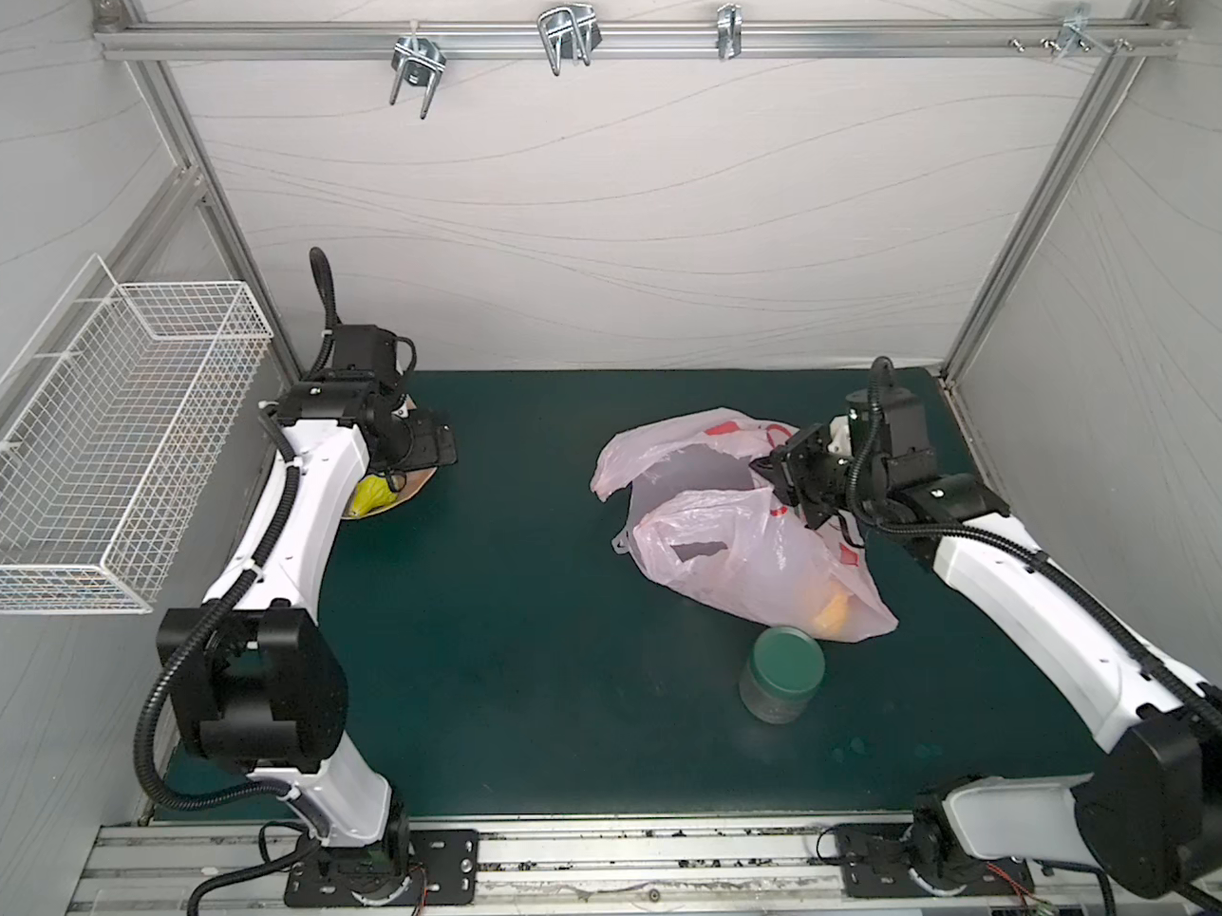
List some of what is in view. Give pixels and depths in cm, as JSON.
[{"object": "clear jar green lid", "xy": [777, 688], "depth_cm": 77.7}]
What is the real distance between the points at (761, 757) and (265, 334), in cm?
78.0
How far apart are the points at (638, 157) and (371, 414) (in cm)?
56.8
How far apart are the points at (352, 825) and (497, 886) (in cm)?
23.0
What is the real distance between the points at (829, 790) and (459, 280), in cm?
88.8
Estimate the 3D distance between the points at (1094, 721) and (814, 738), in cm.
43.0
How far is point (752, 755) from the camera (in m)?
0.843
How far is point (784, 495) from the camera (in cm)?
75.6
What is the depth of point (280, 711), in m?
0.454
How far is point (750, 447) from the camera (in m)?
0.836
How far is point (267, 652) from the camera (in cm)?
44.0
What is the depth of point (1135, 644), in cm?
46.4
